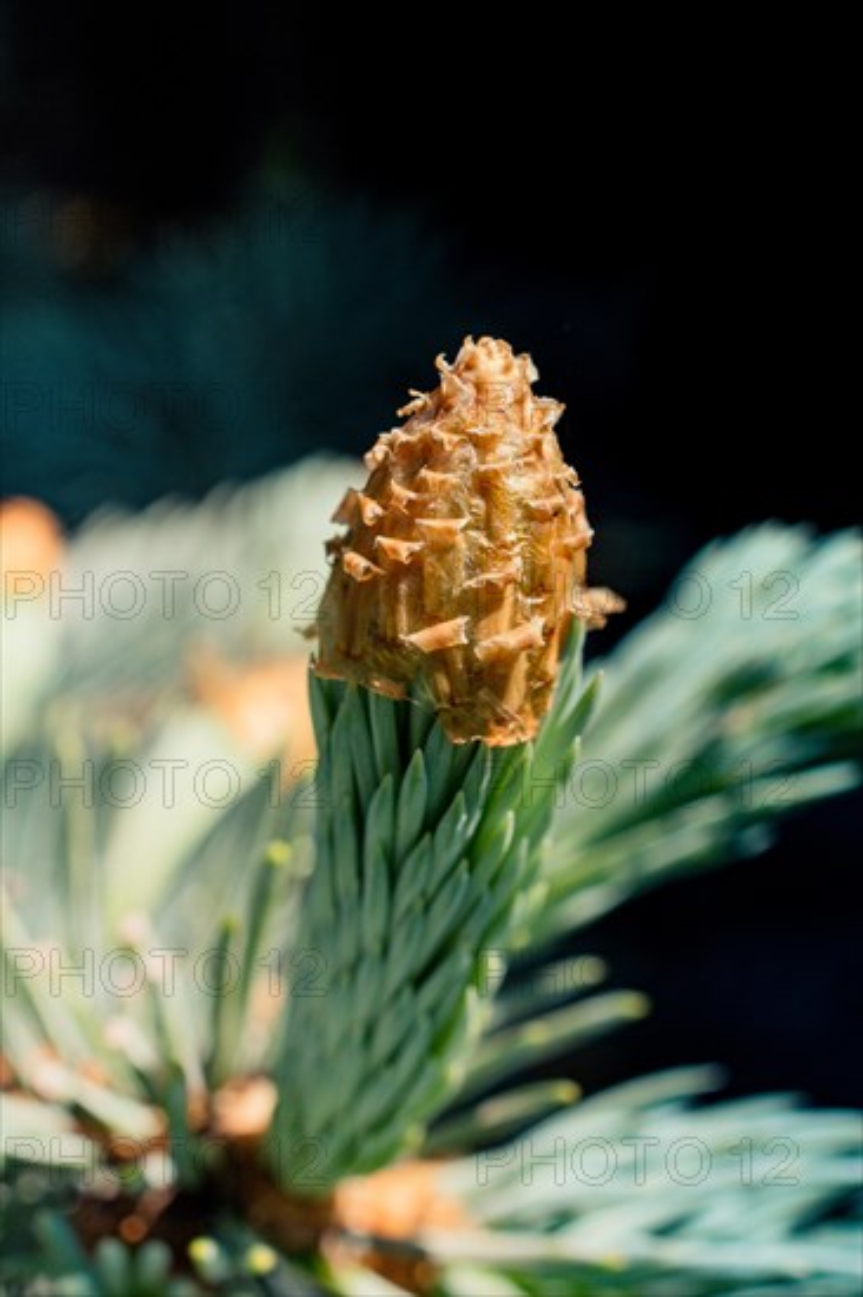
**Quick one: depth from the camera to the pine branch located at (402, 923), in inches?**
3.3 inches, roughly.

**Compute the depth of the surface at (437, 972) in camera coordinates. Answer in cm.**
I'd estimate 8.5 centimeters.

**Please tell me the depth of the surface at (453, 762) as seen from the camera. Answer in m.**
Roughly 0.080 meters from the viewpoint.

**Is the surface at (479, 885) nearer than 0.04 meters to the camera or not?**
No

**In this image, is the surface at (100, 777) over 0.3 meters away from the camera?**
No

